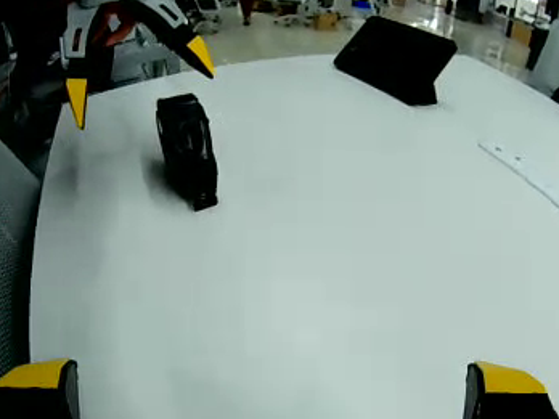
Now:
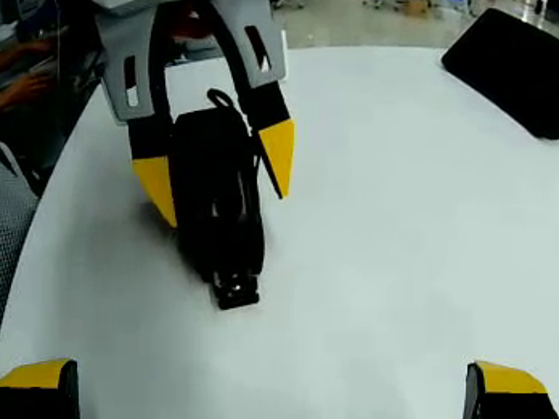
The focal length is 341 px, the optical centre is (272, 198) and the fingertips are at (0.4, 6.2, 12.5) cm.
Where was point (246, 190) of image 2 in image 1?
[205, 136]
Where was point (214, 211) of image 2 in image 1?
[190, 142]
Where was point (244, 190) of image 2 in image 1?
[204, 135]
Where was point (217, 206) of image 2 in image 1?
[191, 138]
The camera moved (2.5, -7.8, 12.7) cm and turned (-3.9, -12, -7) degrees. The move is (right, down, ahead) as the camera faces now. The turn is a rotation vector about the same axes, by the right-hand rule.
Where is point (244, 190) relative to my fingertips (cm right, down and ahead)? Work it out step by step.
Same point in image 1: (204, 135)
Lens distortion: small
Without the rotation = (204, 135) rotated by (3.9, 12, 7) degrees = (285, 108)
Shift in y = 108 − 190 = -82 px
Pixels from centre = 108 − 198 = -90 px
Depth = (focal length × move down − pixels from centre × move ahead) / shift = (341 × (-7.8) − (-90) × 12.7) / (-82) = (-2659.8 − (-1143)) / (-82) = -1516.8 / (-82) = 18.5 cm
Right of the camera = (x − centre x) × depth / focal length = (244 − 272) × 18.5 / 341 = -1.5 cm
Down from the camera = (y − centre y) × depth / focal length = (190 − 198) × 18.5 / 341 = -0.4 cm
From the fingertips = (right, down, depth) − fingertips = (-1.5, -0.4, 18.5) − (0.4, 6.2, 12.5) = (-1.9, -6.6, 6.0) cm
If I closed now, would that point be between the fingertips? no
